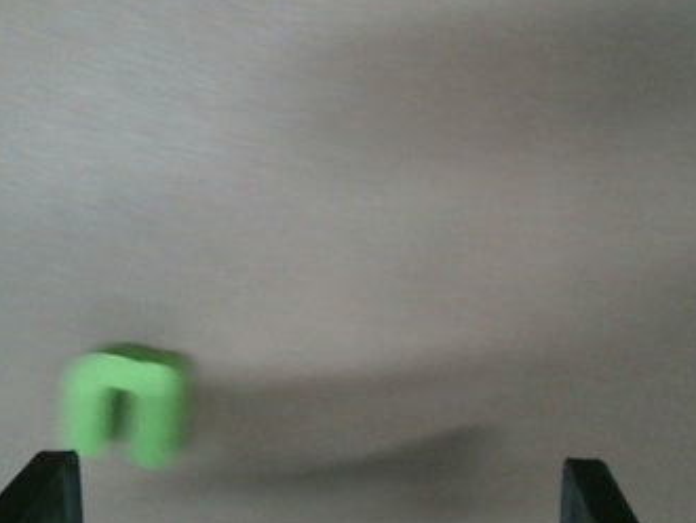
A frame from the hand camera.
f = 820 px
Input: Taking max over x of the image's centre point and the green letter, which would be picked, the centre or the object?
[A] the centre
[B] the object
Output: [A] the centre
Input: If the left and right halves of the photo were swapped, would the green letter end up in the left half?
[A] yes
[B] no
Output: [B] no
